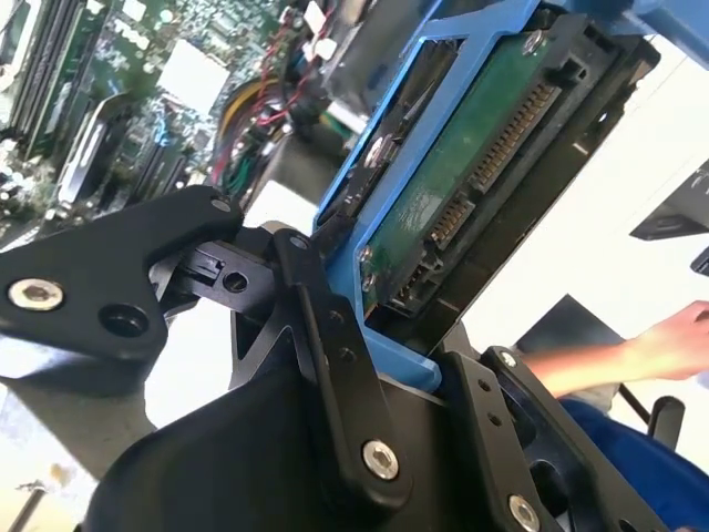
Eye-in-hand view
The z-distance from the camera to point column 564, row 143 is 9 cm.
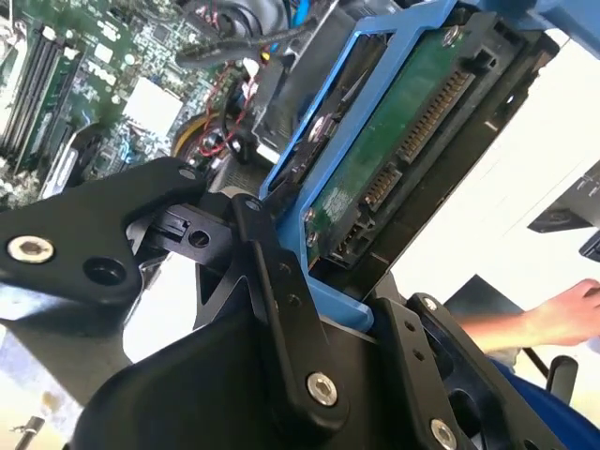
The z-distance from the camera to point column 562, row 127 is 42 cm.
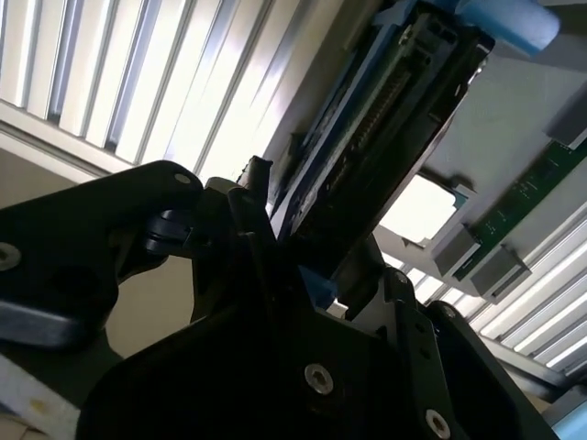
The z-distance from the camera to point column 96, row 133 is 25 cm.
